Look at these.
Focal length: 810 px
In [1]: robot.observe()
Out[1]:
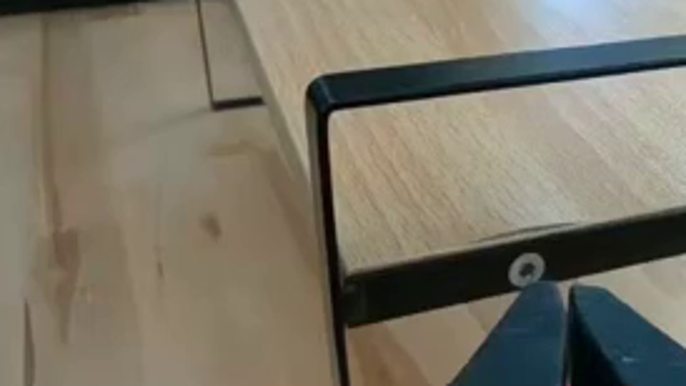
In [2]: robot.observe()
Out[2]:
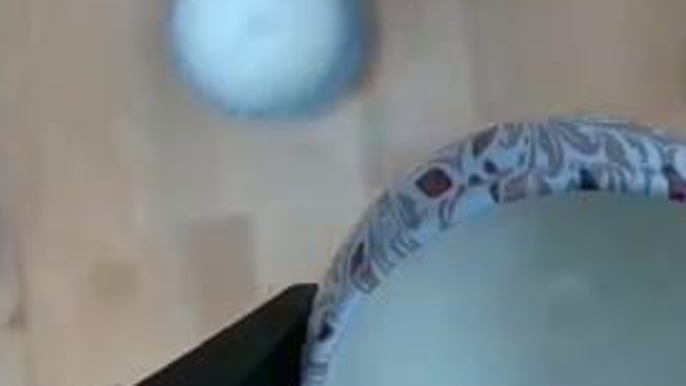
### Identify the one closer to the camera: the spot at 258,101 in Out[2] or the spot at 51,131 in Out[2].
spot at 258,101 in Out[2]

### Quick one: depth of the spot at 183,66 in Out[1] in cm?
61.1

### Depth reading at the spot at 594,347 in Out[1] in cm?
8.3

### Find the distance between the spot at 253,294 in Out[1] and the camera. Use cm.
38.3

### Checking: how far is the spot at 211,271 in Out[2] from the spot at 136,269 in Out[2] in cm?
2.8

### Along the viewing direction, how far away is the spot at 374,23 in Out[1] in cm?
25.6

